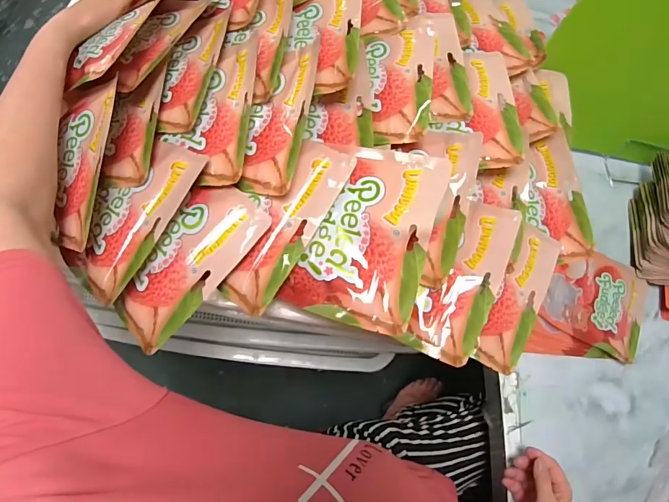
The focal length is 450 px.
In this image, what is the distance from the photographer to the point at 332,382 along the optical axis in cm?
105.0

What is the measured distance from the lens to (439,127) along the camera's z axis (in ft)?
1.401

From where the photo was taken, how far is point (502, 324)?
400 millimetres

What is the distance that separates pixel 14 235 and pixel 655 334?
2.823ft

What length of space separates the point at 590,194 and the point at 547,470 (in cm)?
48.8

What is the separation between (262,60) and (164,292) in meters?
0.237

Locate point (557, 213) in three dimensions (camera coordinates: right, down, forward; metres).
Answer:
(0.244, -0.039, 0.442)

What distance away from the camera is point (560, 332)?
0.585 meters

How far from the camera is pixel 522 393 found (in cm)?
55.9

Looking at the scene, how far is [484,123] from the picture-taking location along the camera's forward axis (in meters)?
0.415

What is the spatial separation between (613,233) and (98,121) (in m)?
0.783

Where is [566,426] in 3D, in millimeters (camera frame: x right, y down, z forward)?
(334, 260, 545)

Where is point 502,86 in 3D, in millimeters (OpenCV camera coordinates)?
(180, -173, 427)

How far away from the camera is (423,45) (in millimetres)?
422

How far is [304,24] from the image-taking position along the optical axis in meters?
0.425

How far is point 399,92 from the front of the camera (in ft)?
1.351

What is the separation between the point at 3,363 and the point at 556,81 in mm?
621
